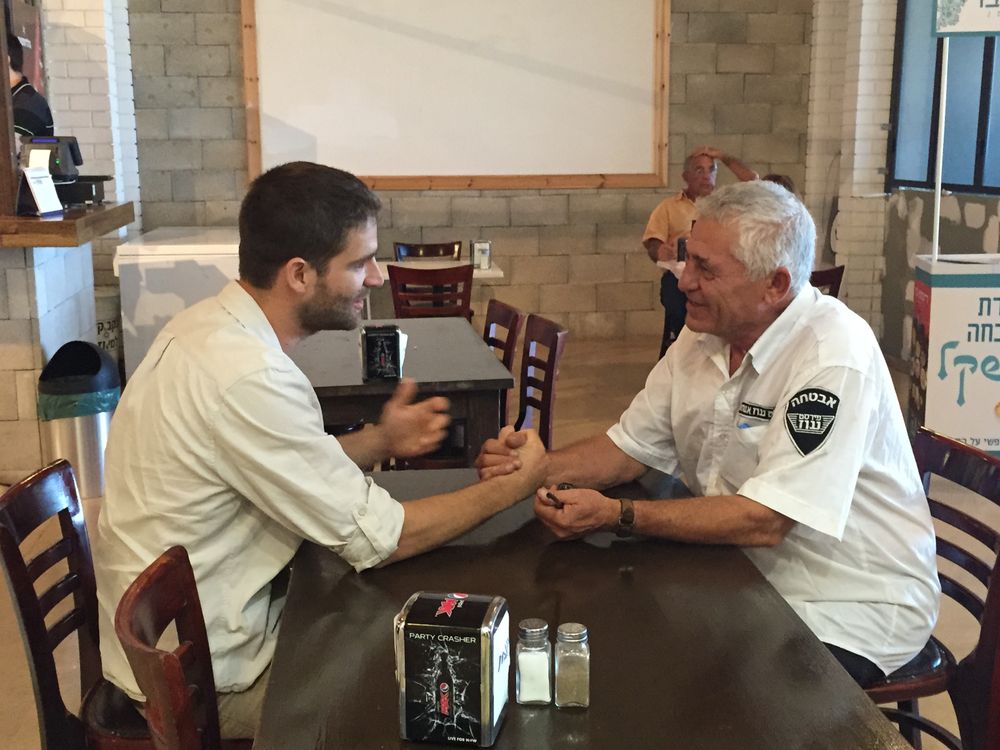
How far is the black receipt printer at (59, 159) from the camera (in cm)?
465.6
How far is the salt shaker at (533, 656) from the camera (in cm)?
133.0
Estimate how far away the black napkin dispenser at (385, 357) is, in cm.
320.9
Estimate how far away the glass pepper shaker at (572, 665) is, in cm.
131.8
